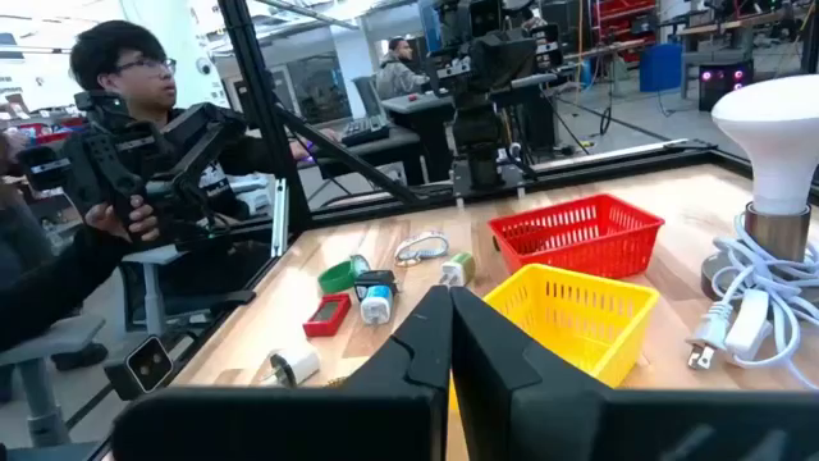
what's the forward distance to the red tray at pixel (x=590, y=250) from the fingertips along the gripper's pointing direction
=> approx. 27.6 cm
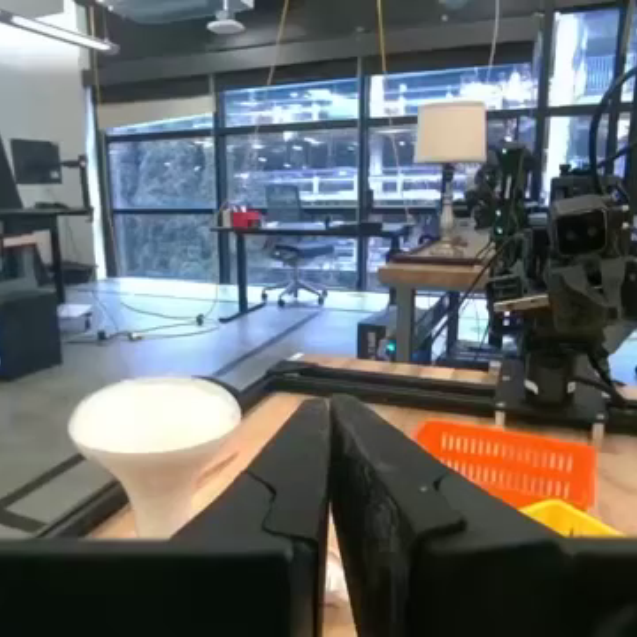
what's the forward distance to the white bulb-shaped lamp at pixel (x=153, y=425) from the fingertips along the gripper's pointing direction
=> approx. 17.0 cm
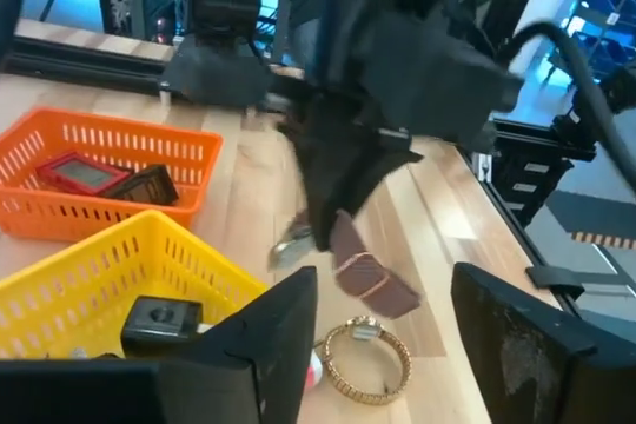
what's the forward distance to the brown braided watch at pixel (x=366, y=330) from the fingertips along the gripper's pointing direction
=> approx. 13.8 cm
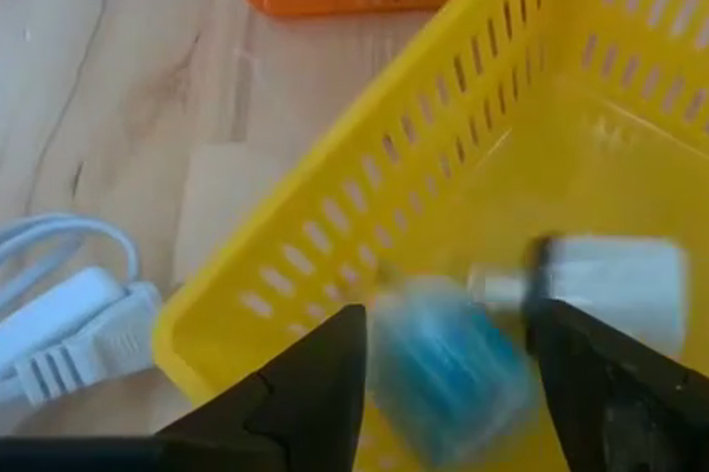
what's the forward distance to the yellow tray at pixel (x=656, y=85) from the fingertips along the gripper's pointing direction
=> approx. 7.0 cm
